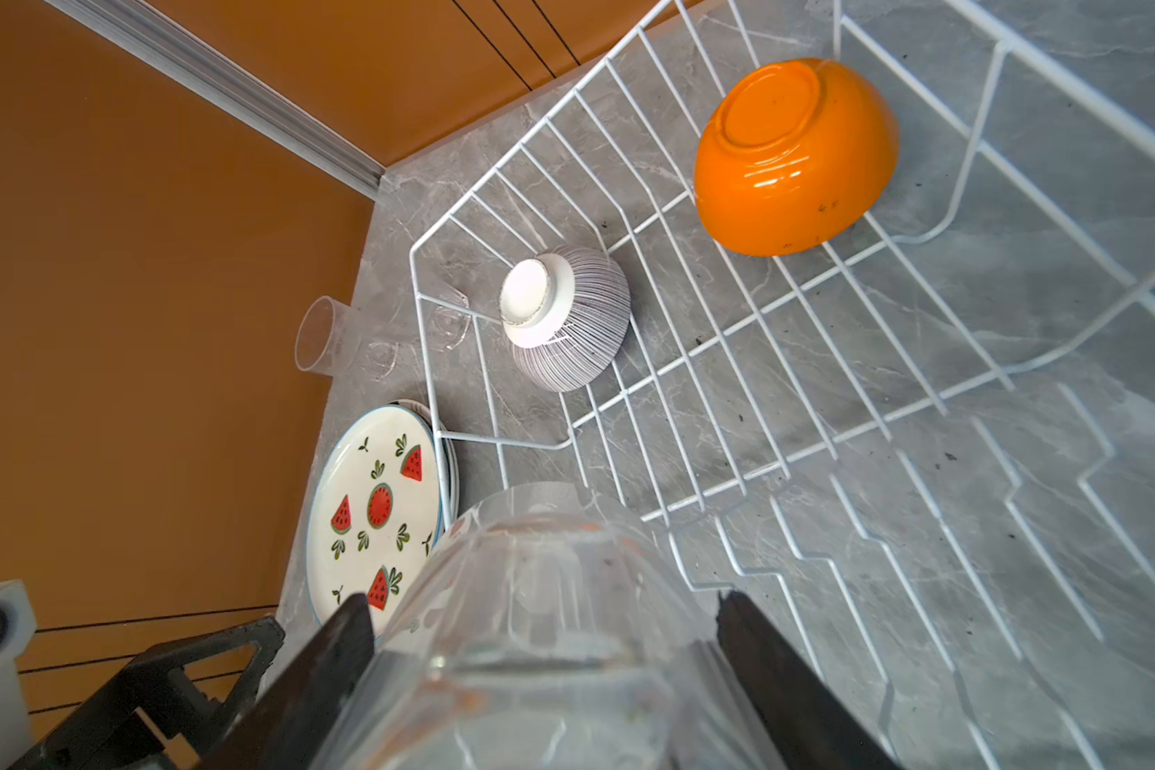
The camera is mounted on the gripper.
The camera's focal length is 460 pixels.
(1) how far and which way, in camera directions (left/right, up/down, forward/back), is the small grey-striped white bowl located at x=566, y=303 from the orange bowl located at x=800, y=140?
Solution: Left 12.3 cm, then down 7.5 cm, then forward 7.7 cm
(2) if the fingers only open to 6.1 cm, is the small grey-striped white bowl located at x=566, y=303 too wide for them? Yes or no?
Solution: Yes
